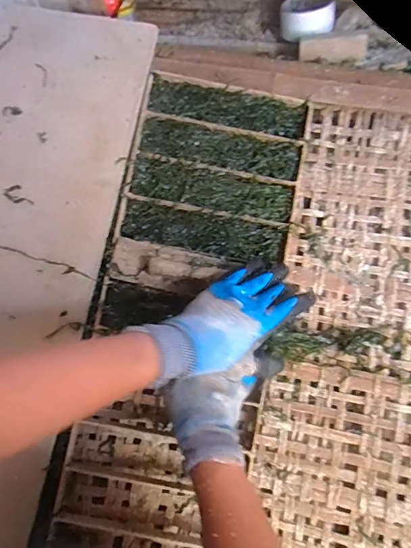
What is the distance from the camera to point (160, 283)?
0.501 metres

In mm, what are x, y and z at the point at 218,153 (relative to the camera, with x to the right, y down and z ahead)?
(18, -165, 535)

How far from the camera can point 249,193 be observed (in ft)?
1.739

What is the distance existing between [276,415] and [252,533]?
0.186 metres

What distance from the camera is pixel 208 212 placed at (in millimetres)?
525

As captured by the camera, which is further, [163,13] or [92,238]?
[163,13]

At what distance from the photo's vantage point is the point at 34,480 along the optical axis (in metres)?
0.504

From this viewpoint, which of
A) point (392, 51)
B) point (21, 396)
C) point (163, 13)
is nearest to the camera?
point (21, 396)

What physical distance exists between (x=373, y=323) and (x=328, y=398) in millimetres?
115

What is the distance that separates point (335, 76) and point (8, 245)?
52.2 centimetres

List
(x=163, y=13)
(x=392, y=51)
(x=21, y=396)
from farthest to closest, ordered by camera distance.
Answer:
1. (x=163, y=13)
2. (x=392, y=51)
3. (x=21, y=396)

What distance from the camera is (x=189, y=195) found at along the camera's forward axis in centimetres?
52.8

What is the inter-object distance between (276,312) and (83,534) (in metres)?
0.381

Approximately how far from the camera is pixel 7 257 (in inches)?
20.50

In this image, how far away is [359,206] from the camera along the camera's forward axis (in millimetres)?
540

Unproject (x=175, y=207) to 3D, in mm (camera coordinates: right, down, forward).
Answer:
(-41, -91, 529)

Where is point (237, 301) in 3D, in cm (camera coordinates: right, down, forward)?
(3.5, 2.9, 41.9)

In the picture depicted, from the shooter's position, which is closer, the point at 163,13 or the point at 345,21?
the point at 345,21

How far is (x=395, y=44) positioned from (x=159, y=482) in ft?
2.437

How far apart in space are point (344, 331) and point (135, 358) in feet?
0.999

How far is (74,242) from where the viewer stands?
513mm

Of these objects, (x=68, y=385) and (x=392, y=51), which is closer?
(x=68, y=385)

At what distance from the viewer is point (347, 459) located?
495 mm
